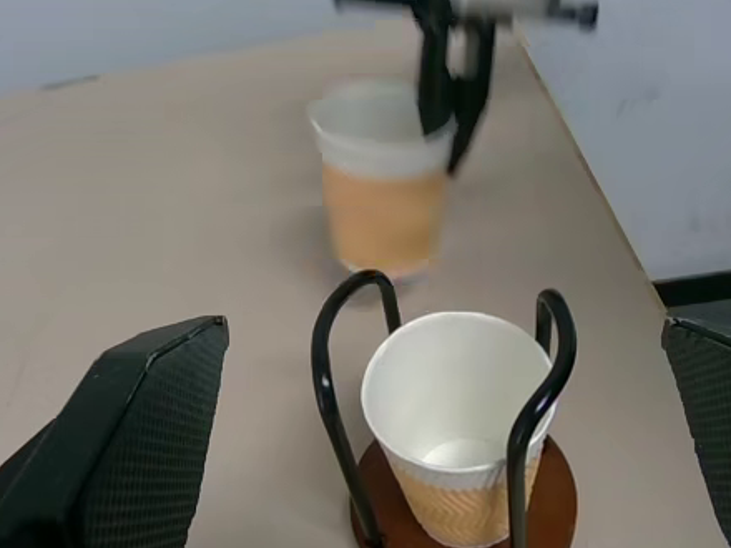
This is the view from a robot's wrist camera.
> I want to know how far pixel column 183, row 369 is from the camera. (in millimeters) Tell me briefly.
Pixel column 183, row 369 lies at roughly 85 mm from the camera.
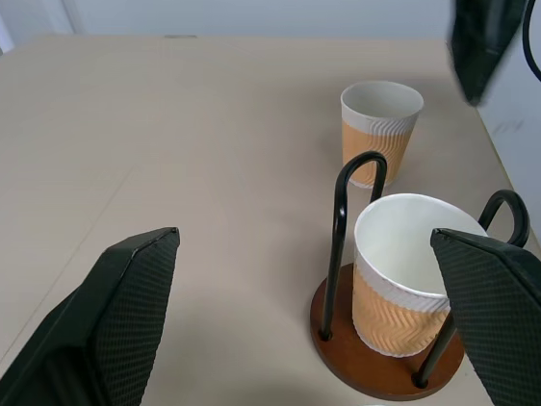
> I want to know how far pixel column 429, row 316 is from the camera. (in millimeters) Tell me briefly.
Pixel column 429, row 316 lies at roughly 195 mm from the camera.
